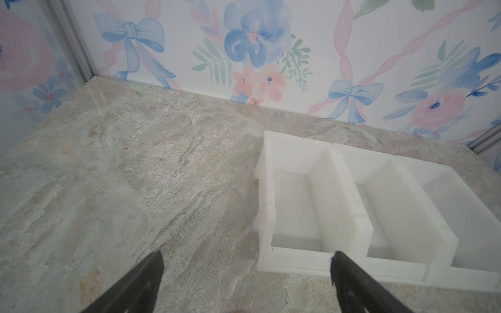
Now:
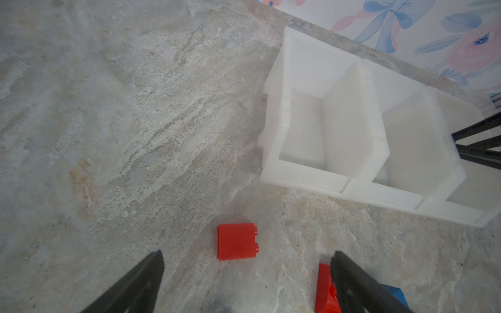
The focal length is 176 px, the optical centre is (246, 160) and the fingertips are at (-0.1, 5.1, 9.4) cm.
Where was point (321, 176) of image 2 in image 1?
[315, 258]
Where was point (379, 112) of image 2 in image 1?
[356, 188]
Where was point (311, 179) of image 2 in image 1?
[307, 262]
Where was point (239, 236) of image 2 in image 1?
out of view
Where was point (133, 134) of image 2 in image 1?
[141, 235]
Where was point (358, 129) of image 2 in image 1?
[340, 206]
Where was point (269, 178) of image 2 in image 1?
[265, 266]
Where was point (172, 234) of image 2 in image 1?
out of view
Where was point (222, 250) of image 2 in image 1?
out of view
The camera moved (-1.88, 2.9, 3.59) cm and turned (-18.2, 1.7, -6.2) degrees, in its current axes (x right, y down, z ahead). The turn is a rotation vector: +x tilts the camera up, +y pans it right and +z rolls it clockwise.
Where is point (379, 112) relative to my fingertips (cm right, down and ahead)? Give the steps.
In image 1: (356, 188)
Lens distortion: small
Corrected for the turn = (356, 188) rotated by (18.2, -1.7, 6.2) degrees = (347, 143)
Parallax in x = 347 - 379 = -32 px
Pixels from centre = 347 - 246 = 101 px
Depth = (focal length * move right - pixels from centre * move ahead) / parallax = (176 * (-1.88) - 101 * 3.59) / (-32) = (-330.88 - 362.59) / (-32) = -693.47 / (-32) = 21.7 cm
Right of the camera ~ 16.4 cm
Down from the camera ~ -5.6 cm
Offset = (right, down, depth) - fingertips = (16.4, -5.6, 21.7) - (-0.1, 5.1, 9.4) = (16.5, -10.7, 12.3) cm
Would closing now pinch that exact spot? no
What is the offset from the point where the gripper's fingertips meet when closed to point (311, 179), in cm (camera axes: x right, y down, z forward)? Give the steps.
In image 1: (307, 262)
Lens distortion: small
Corrected for the turn = (307, 262) rotated by (18.2, -1.7, 6.2) degrees = (287, 201)
Parallax in x = 287 - 311 = -24 px
Pixels from centre = 287 - 246 = 41 px
Depth = (focal length * move right - pixels from centre * move ahead) / parallax = (176 * (-1.88) - 41 * 3.59) / (-24) = (-330.88 - 147.19) / (-24) = -478.07 / (-24) = 19.9 cm
Right of the camera ~ 7.4 cm
Down from the camera ~ 2.0 cm
Offset = (right, down, depth) - fingertips = (7.4, 2.0, 19.9) - (-0.1, 5.1, 9.4) = (7.5, -3.1, 10.5) cm
Would closing now pinch that exact spot? no
